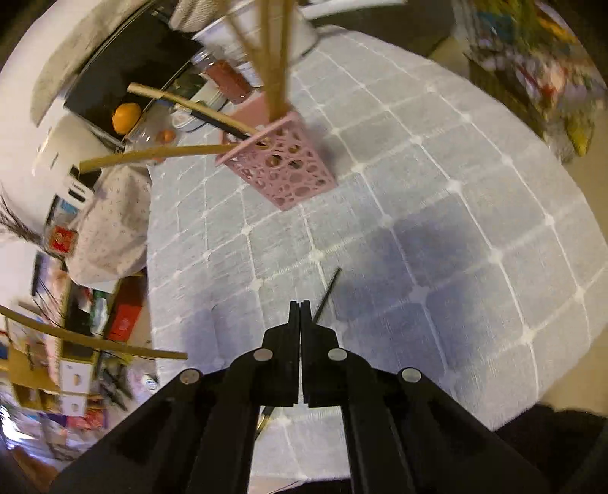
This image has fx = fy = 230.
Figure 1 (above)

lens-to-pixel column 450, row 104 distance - 0.19 m
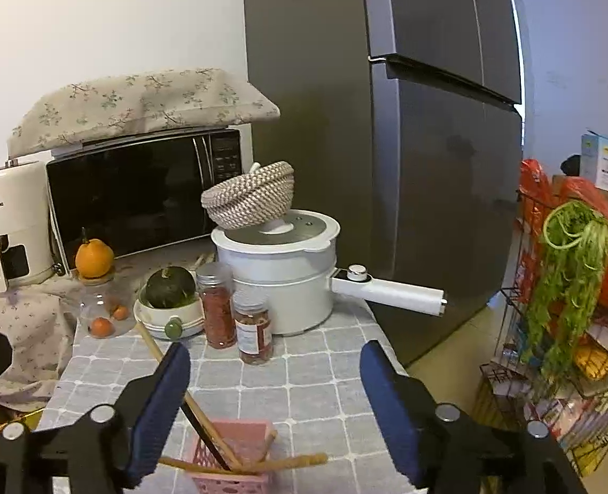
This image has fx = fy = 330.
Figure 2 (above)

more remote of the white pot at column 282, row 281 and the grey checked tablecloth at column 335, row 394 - the white pot
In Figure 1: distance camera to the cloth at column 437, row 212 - 0.18 m
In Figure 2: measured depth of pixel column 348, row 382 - 0.47 m
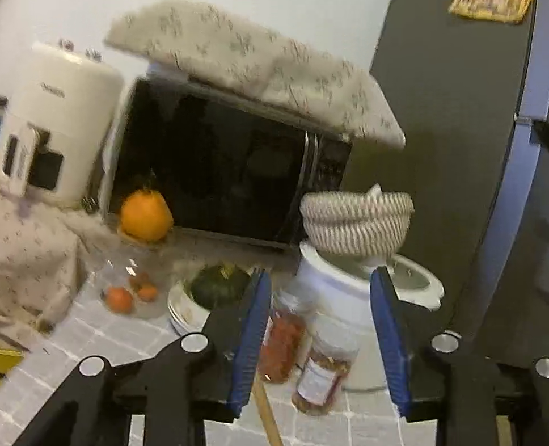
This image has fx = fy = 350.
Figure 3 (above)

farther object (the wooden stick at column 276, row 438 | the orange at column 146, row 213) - the orange
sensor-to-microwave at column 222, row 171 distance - 0.61 m
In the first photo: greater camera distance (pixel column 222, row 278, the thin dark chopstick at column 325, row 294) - pixel column 222, row 278
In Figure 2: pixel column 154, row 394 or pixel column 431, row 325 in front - pixel column 154, row 394
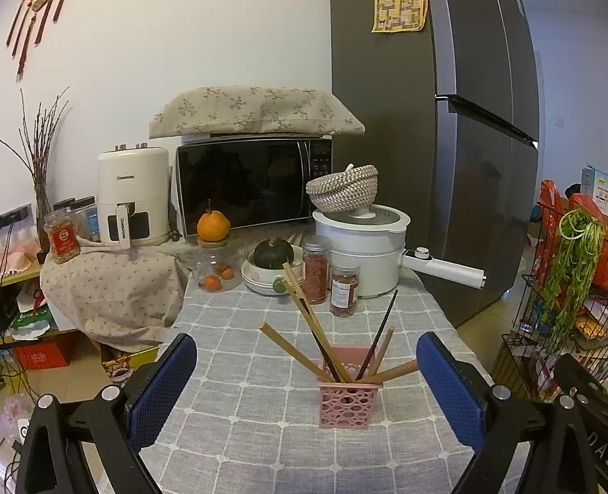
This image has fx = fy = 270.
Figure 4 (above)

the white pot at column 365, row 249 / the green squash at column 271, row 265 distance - 0.22 m
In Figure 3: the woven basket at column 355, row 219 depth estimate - 0.48 m
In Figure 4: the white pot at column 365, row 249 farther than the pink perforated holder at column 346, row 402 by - 0.28 m
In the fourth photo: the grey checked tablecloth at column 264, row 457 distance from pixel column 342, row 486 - 0.11 m
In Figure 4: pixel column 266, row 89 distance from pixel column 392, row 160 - 0.44 m
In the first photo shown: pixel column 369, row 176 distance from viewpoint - 0.22 m
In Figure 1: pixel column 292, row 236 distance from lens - 0.25 m
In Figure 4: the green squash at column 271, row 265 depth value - 0.63 m
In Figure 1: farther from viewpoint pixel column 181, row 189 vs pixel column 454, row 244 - pixel column 181, row 189
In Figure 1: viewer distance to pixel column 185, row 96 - 0.39 m
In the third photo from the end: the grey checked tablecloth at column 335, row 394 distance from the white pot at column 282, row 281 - 0.20 m
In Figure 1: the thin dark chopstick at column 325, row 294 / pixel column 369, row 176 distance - 0.13 m
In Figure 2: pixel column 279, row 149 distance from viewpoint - 0.94 m
